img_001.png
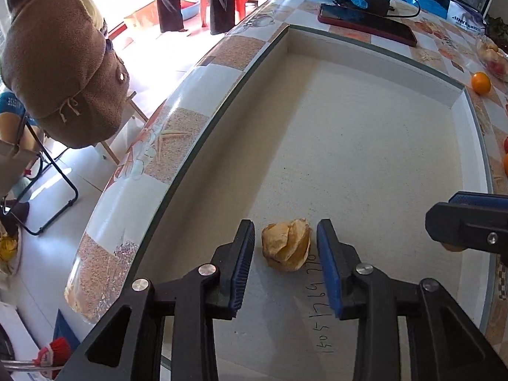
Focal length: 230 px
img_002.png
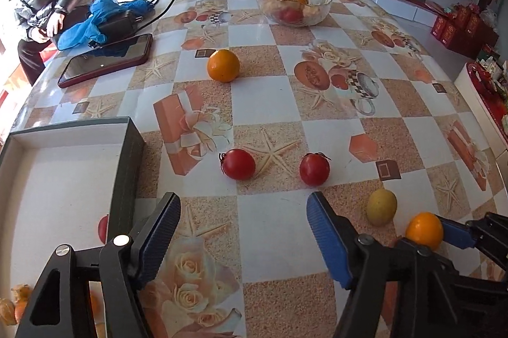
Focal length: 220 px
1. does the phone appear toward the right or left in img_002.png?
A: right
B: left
B: left
